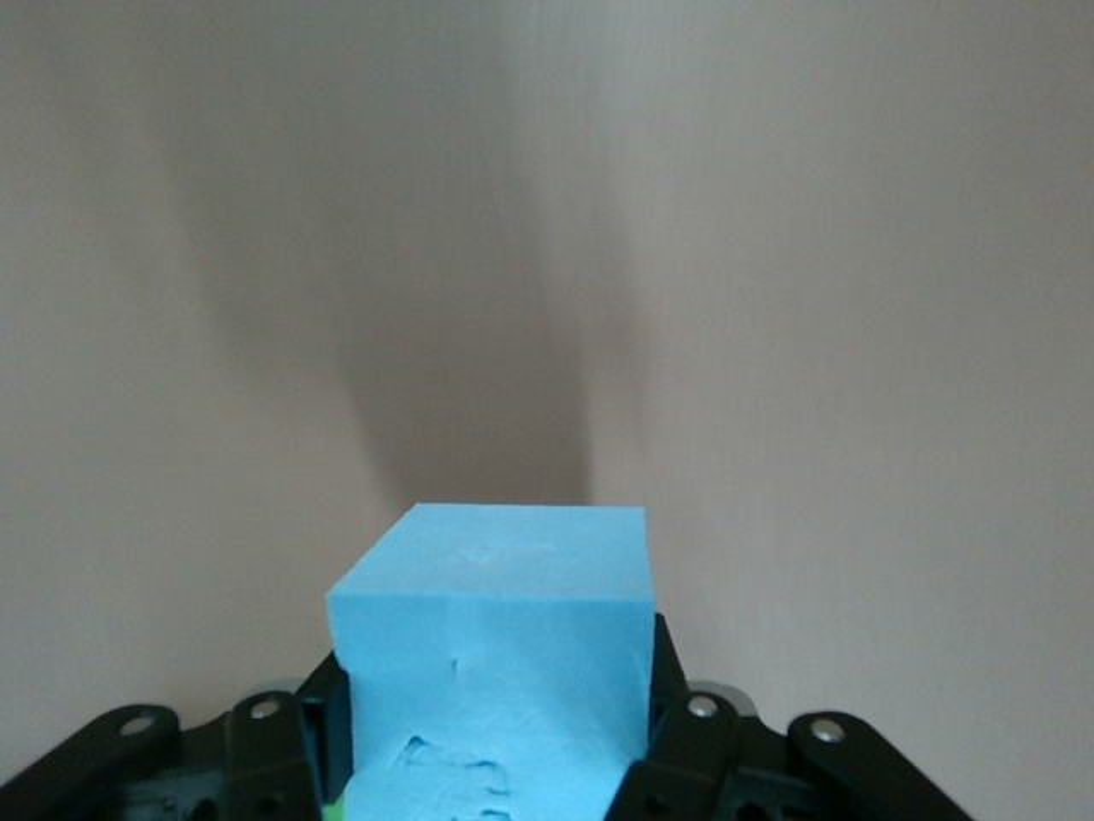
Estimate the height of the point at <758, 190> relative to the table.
0.0 centimetres
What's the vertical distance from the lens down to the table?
22.2 centimetres
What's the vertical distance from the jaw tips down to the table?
7.1 centimetres
